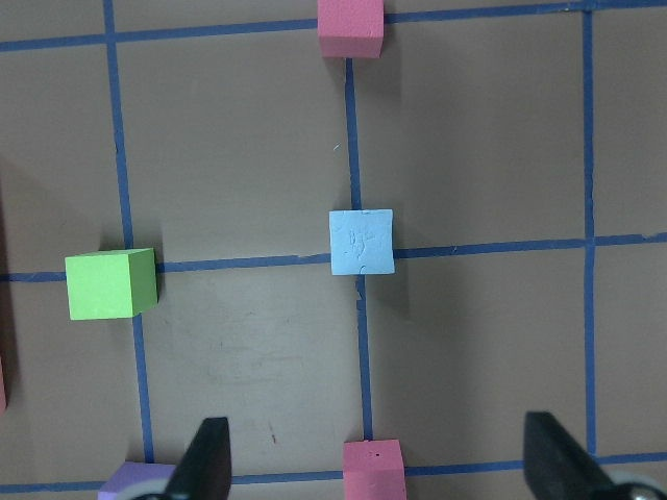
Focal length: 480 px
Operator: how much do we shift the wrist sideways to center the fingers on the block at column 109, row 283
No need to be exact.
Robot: left by 23cm
